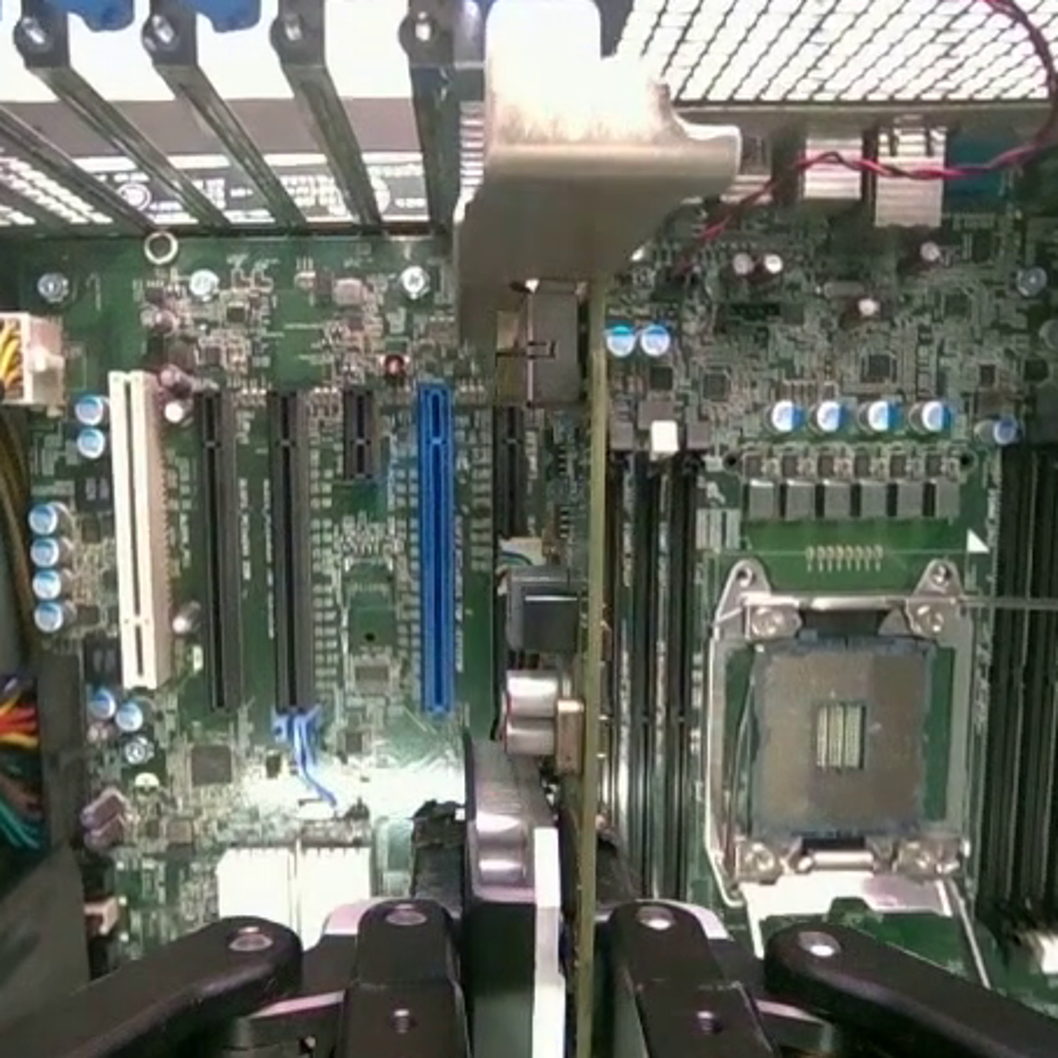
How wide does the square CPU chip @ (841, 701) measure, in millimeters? 49
